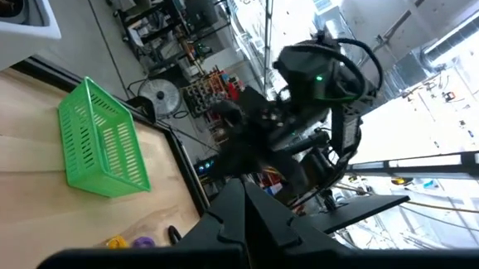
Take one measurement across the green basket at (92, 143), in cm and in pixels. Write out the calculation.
Real size ≈ 17.4 cm
Edge pixels: (90, 79), (111, 196)
Size in pixels = √((111 - 90)² + (196 - 79)²) = 119 px
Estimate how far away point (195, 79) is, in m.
3.405
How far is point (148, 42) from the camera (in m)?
3.427
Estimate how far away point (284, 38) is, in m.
3.714
